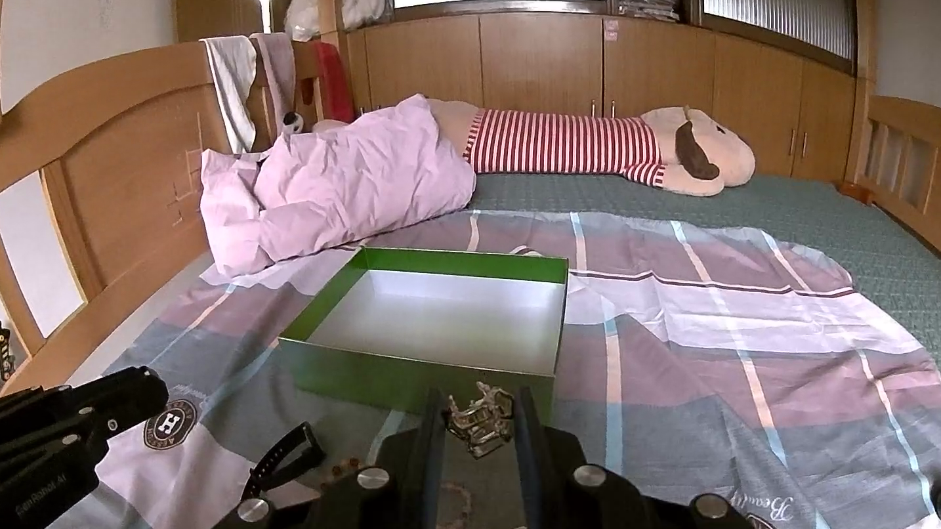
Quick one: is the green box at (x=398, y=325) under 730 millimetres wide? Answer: Yes.
